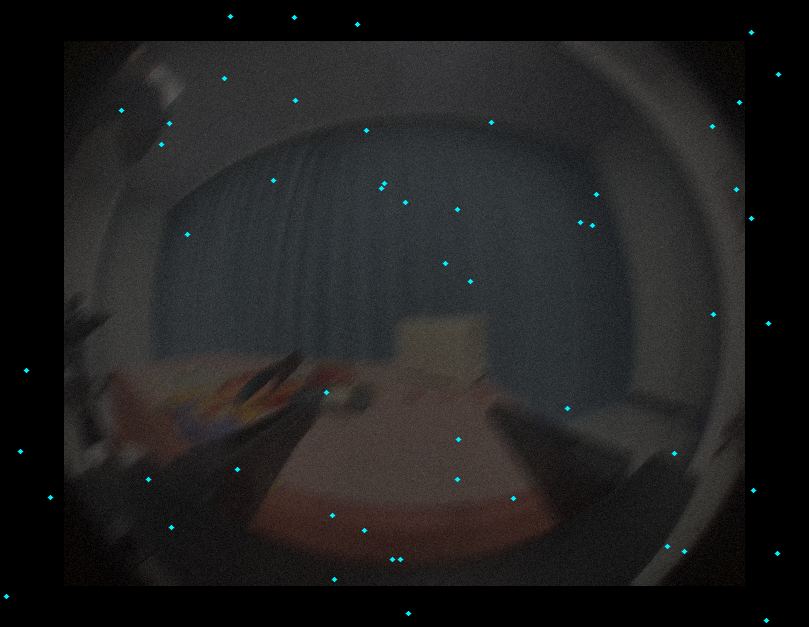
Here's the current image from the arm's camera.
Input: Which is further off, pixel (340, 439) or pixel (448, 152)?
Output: Of the two, pixel (340, 439) and pixel (448, 152), the farther is pixel (448, 152).
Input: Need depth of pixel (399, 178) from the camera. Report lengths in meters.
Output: The estimated depth of pixel (399, 178) from the camera is 1.25 meters.
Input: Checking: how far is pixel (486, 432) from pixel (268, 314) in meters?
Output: The estimated distance from pixel (268, 314) to pixel (486, 432) is 1.54 meters.
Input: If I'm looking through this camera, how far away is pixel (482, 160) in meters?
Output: The distance between the lens and pixel (482, 160) is 1.24 meters.
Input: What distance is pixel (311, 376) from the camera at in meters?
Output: The z-distance from the camera to pixel (311, 376) is 0.47 meters.
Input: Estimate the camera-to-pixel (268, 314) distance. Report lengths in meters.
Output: Pixel (268, 314) has a depth from the camera of 1.23 meters.
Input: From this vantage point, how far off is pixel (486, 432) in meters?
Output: Seen from the camera, pixel (486, 432) lies at a depth of 0.21 meters.
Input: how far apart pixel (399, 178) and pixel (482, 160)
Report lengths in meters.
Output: Pixel (399, 178) and pixel (482, 160) are 0.76 meters apart.
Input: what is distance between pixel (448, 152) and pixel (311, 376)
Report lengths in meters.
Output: A straight line from pixel (448, 152) to pixel (311, 376) would be 1.87 meters long.
